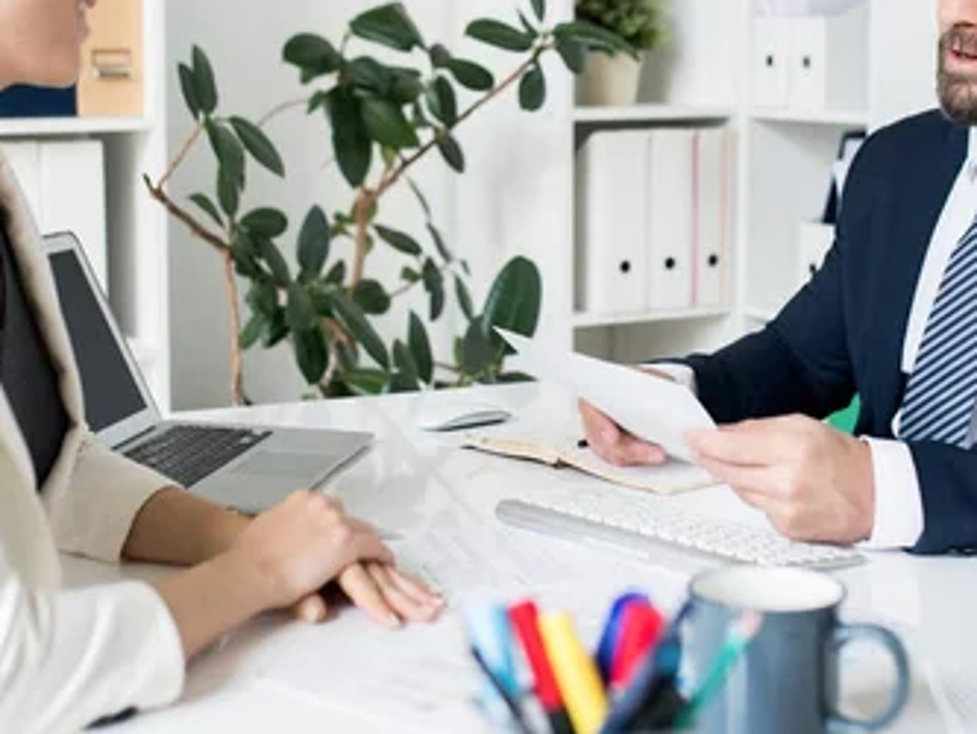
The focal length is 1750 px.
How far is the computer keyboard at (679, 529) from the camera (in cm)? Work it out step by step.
Edges: (509, 497), (859, 564)
True span across the view ~ 30.7 cm
Span in the image = sqrt((859 - 509)**2 + (564 - 497)**2) = 356 px
Depth = focal length * true span / span in the image = 1750 * 30.7 / 356 = 150.9 cm
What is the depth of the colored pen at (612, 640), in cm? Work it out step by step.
Edges: (638, 591), (602, 678)
True span across the view ~ 4.8 cm
Span in the image = sqrt((638 - 602)**2 + (678 - 591)**2) = 94 px
Depth = focal length * true span / span in the image = 1750 * 4.8 / 94 = 89.4 cm
